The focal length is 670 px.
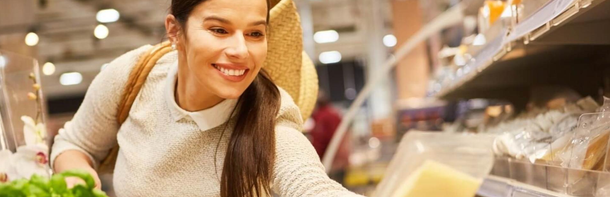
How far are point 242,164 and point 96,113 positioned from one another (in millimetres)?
612

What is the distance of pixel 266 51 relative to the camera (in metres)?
1.41

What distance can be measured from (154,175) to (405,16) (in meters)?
9.92

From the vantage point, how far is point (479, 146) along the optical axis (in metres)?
2.10

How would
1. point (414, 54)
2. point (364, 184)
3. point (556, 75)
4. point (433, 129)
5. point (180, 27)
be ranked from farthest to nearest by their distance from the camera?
point (414, 54)
point (364, 184)
point (433, 129)
point (556, 75)
point (180, 27)

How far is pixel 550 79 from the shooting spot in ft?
10.5

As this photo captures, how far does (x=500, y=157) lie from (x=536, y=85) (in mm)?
1534

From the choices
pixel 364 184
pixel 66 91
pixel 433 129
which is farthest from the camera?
pixel 66 91

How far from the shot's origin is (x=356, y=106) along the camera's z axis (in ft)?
17.8

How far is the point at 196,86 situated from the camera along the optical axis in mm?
1506

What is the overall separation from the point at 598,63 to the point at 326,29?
1204 centimetres

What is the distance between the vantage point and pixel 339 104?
17.5m

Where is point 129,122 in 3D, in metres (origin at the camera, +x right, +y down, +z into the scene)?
(-0.46, 0.06, 1.76)

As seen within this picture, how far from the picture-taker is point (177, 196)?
1516mm

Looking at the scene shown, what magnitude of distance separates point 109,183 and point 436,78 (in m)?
6.29

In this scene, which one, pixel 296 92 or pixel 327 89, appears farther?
pixel 327 89

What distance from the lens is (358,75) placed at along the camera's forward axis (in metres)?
18.1

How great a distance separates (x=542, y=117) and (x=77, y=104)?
1935 cm

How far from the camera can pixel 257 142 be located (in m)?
1.37

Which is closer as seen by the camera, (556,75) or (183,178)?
(183,178)

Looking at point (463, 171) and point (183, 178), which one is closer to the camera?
point (183, 178)

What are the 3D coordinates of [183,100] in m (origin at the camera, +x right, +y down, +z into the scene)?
(-0.29, 0.01, 1.59)

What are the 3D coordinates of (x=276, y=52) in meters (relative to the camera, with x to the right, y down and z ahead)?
(-0.08, -0.13, 1.88)
